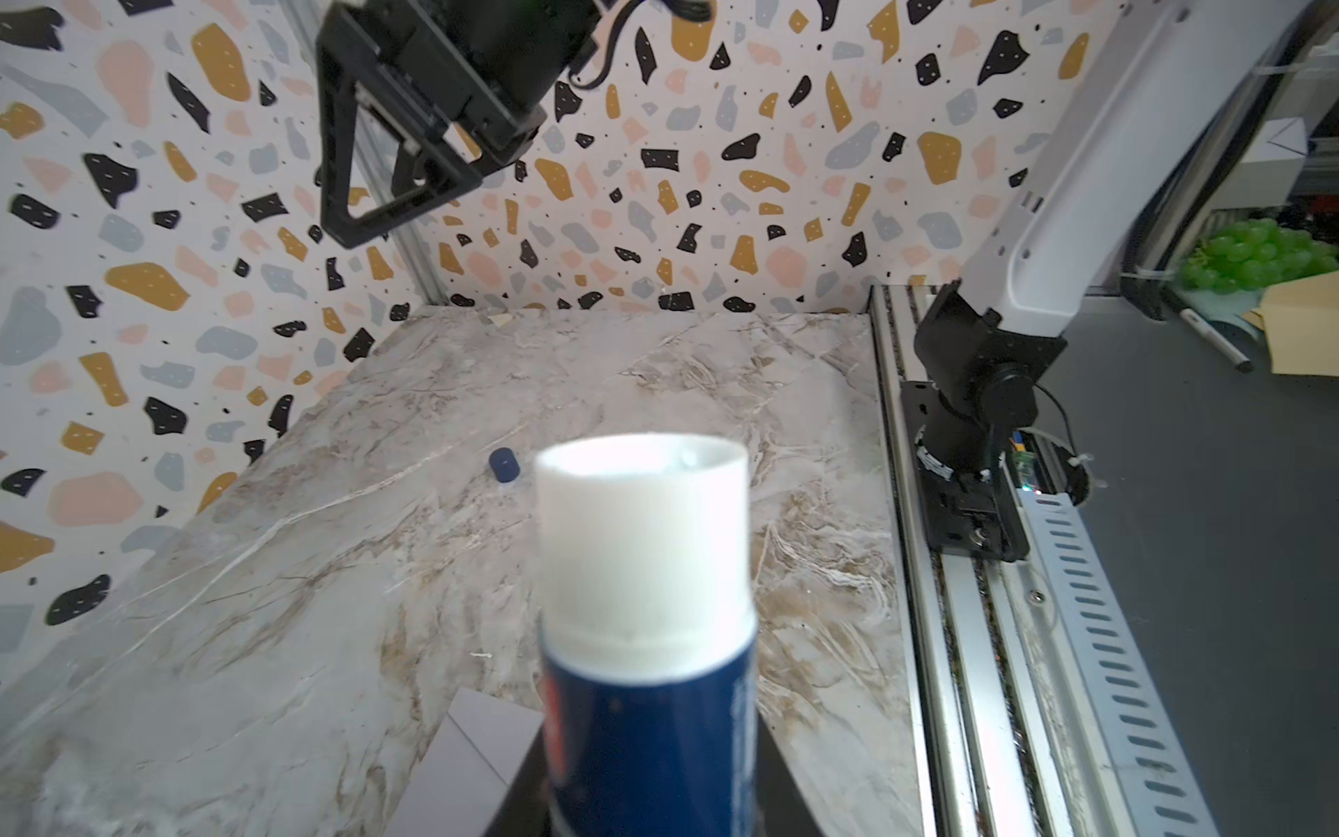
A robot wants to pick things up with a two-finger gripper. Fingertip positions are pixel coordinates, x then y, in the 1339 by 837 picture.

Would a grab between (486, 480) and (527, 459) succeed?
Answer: Yes

